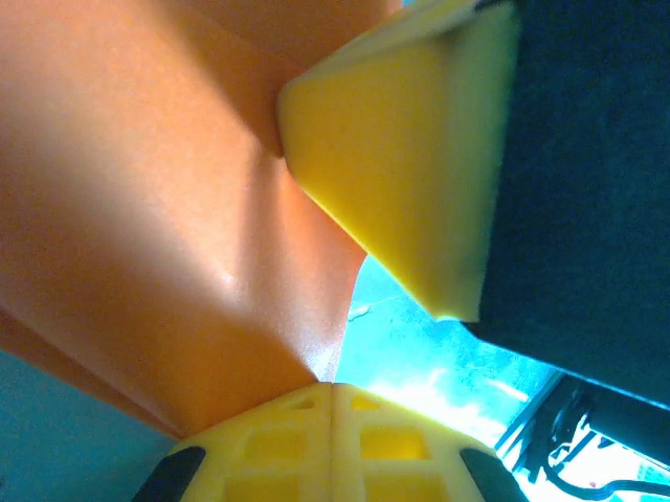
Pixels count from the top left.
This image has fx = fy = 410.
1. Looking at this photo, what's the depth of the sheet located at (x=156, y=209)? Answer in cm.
5.5 centimetres
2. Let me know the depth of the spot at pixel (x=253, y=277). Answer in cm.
7.0 centimetres
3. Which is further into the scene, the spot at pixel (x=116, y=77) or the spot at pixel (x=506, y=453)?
the spot at pixel (x=506, y=453)
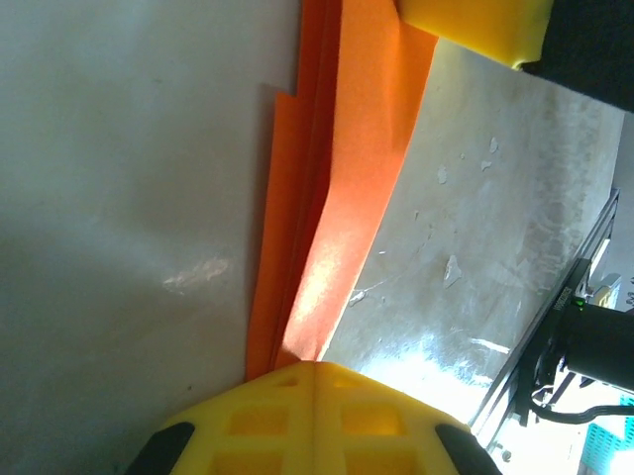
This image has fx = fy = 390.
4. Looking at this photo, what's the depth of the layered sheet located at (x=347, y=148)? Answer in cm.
8.7 centimetres
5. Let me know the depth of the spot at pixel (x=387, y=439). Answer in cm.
6.0 centimetres
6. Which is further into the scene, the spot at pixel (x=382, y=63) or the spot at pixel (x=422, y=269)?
the spot at pixel (x=422, y=269)
